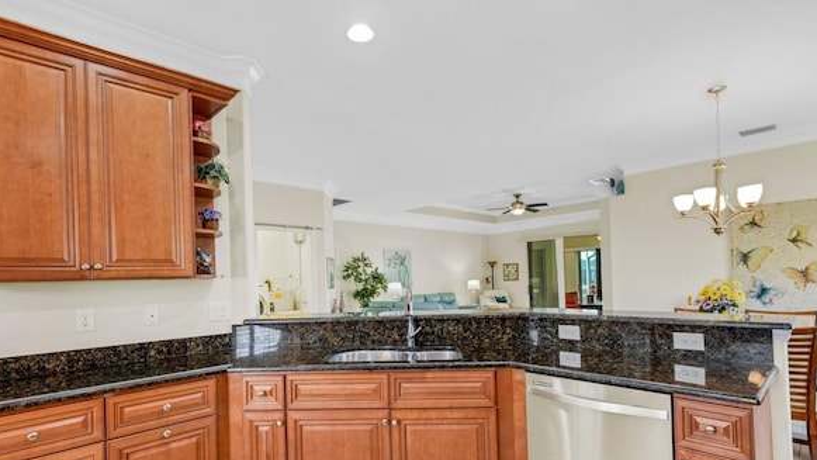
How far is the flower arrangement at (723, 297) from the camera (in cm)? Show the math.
Opposite edges: (695, 296), (745, 296)
Physical size ~ 27.1 cm
Size in pixels = 745 - 695 = 50 px
Focal length ~ 430 px
Distance = focal length * physical size / size in pixels = 430 * 27.1 / 50 = 233.1 cm
